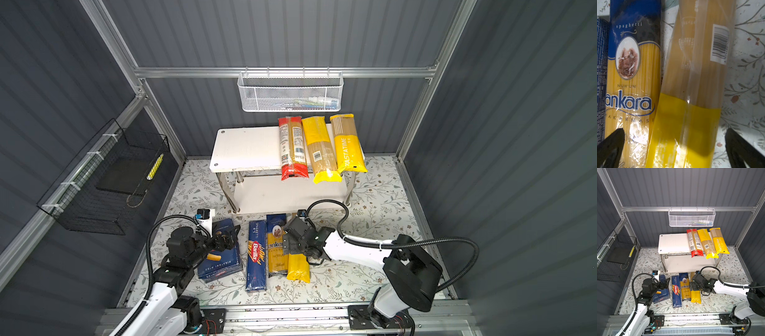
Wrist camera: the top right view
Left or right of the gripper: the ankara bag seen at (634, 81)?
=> Left
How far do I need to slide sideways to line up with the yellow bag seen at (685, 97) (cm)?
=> Right by 1.3 centimeters
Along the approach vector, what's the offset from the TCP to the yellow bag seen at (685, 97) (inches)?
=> 1.1 inches
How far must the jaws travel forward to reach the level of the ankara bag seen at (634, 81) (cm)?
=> 6.0 centimeters
